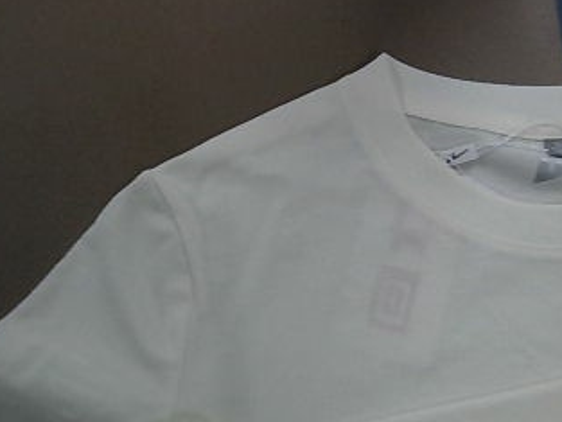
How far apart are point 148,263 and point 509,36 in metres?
0.21

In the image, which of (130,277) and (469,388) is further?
(130,277)

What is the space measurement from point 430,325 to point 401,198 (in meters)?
0.06

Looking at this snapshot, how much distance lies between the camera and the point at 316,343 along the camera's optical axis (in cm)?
38.8

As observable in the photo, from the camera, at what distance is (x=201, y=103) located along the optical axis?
421 mm

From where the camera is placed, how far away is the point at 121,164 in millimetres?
417

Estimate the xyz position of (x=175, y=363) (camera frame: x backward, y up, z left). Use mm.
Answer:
(-391, -71, 49)

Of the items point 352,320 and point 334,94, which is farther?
point 334,94

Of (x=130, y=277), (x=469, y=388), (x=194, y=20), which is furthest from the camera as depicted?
(x=194, y=20)

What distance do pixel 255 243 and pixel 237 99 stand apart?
75mm

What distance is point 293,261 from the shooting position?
39.8 centimetres

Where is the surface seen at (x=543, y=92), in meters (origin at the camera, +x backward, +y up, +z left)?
(-0.408, 0.059, -0.130)

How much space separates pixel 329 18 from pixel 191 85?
79 millimetres

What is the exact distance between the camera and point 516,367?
377 millimetres

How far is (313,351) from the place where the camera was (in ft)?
1.27

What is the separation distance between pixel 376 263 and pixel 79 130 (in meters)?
0.16

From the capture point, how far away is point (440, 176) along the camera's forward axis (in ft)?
1.32

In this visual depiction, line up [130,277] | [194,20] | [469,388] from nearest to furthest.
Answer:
1. [469,388]
2. [130,277]
3. [194,20]

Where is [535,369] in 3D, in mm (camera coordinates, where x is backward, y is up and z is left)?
(-377, -71, -115)

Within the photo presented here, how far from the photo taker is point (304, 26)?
427 mm

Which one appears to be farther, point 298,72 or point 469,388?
point 298,72

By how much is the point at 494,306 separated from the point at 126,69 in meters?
0.22

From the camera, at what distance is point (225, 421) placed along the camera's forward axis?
383 millimetres
